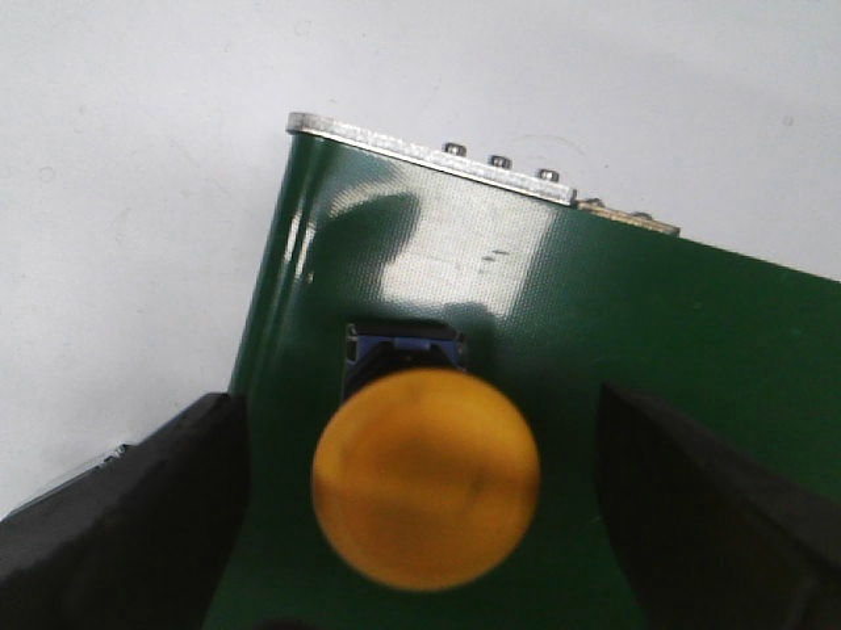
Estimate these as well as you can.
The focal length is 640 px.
What is the distance between the camera and the yellow button @ (x=423, y=477)?
Answer: The yellow button @ (x=423, y=477) is at a depth of 10.6 cm.
Let's figure out how wide the yellow button @ (x=423, y=477) is.
Answer: The yellow button @ (x=423, y=477) has a width of 3.9 cm.
